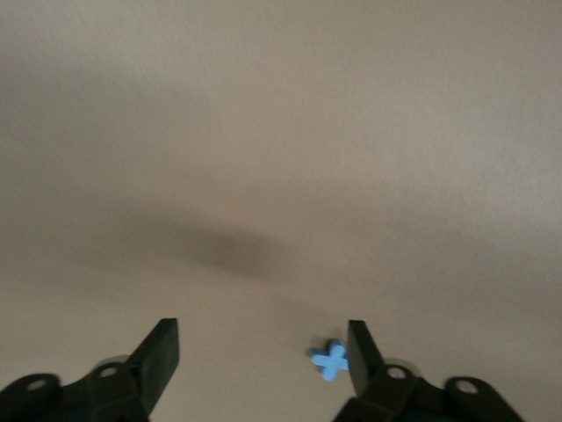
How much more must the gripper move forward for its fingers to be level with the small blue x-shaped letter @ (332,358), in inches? 2.6 inches
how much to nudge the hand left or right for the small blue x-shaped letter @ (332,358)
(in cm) 4.4 centimetres right
